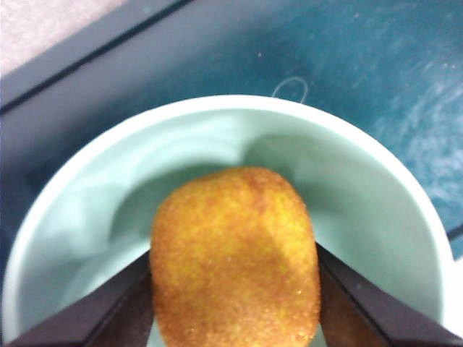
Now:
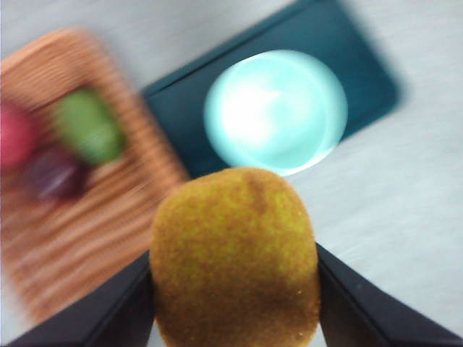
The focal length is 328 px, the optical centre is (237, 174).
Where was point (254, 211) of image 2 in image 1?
moved
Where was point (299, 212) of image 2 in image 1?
moved
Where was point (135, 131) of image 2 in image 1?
out of view
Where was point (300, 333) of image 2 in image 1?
moved
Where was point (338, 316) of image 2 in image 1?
on the gripper
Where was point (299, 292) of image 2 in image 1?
moved
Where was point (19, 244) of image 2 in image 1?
out of view
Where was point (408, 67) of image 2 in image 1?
out of view
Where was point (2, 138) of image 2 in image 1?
out of view
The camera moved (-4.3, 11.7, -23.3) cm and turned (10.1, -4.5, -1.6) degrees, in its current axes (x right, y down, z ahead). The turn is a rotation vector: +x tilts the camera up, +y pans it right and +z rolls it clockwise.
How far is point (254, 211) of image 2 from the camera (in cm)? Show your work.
Match in image 1: it moved, so can't triangulate
Estimated depth ~ 9.6 cm
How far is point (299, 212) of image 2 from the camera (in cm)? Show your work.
Match in image 1: it moved, so can't triangulate
Estimated depth ~ 10.3 cm
